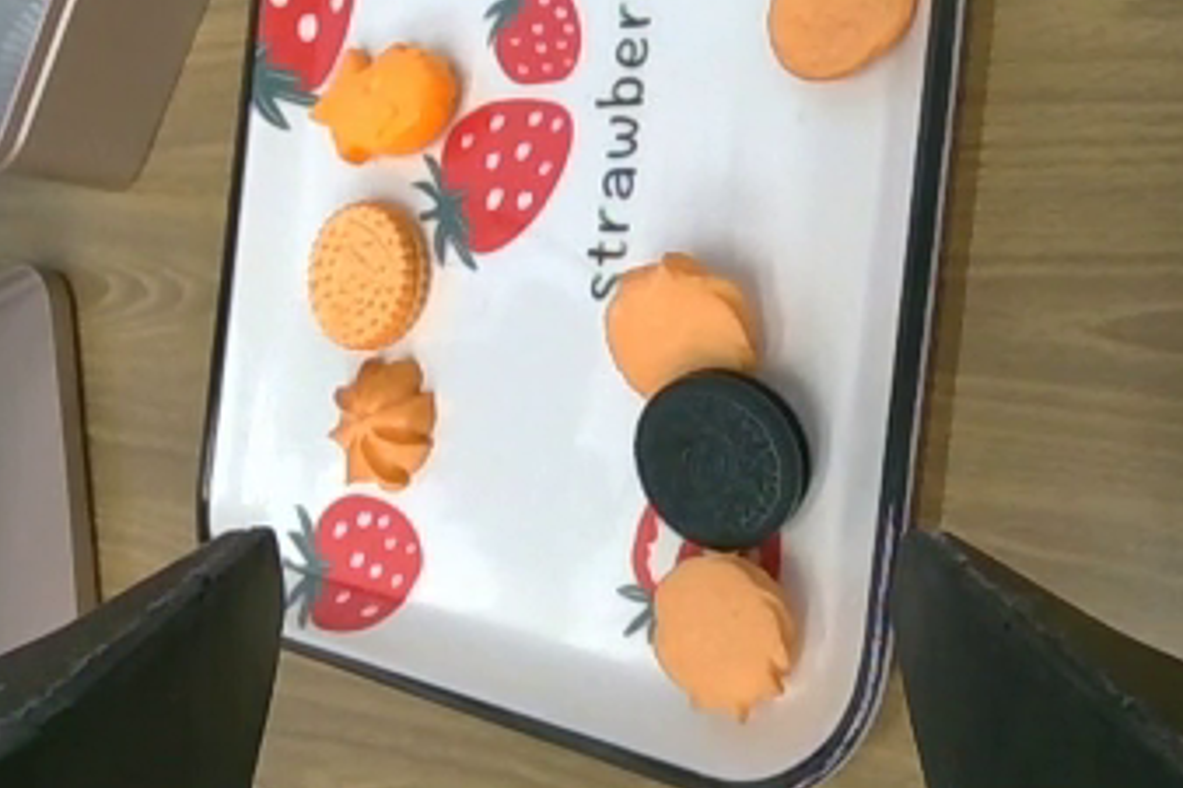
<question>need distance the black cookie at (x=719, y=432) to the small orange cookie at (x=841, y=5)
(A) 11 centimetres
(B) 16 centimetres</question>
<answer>A</answer>
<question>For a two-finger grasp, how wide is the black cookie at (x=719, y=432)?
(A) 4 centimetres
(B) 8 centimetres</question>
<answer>A</answer>
